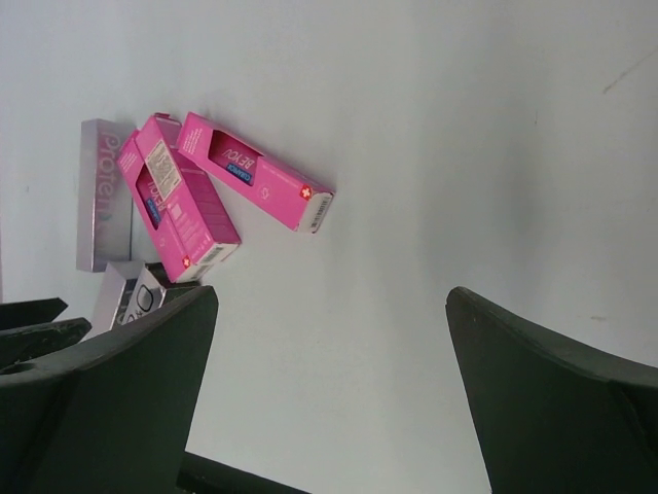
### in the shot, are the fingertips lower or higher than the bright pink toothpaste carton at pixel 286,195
Lower.

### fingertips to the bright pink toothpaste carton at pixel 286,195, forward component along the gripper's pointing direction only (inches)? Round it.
~6 in.

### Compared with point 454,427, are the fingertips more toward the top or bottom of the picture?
Top.

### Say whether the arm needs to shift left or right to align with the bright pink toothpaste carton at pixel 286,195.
Left.

